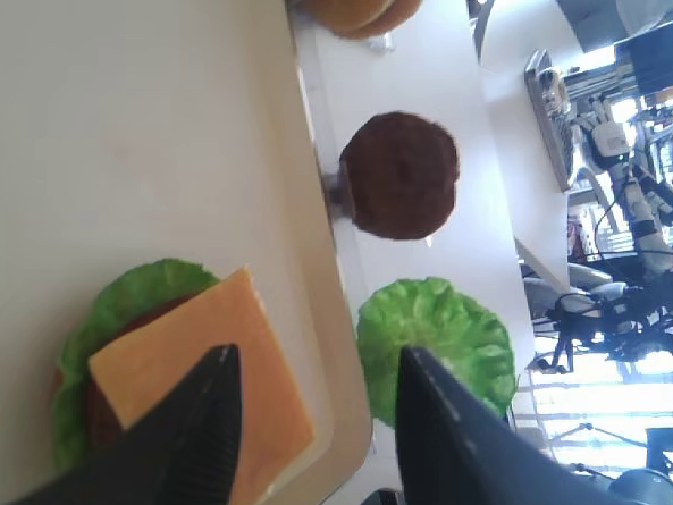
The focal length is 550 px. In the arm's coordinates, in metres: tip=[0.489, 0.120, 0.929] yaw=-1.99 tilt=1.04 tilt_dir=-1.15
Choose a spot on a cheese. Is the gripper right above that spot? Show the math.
Cheese: at (135, 370)
Spot straight below the gripper: (11, 400)
Gap right in the image ~ 0.023 m
Gap up in the image ~ 0.009 m
Image right, in the arm's axes = (cos(yaw), sin(yaw)) = (cos(-1.99), sin(-1.99)) = (-0.407, -0.913)
Image up, in the arm's axes = (-sin(yaw), cos(yaw)) = (0.913, -0.407)
Move = gap right * image right + gap up * image up = 0.023 * (-0.407, -0.913) + 0.009 * (0.913, -0.407) = (-0.001, -0.025) m
Target = tip + move = (0.489, 0.120) + (-0.001, -0.025) = (0.488, 0.095) m
Length of the move = sqrt((-0.001)**2 + (-0.025)**2) = 0.025 m
Lined up (within 0.02 m)? 0.025 >= 0.02, so no
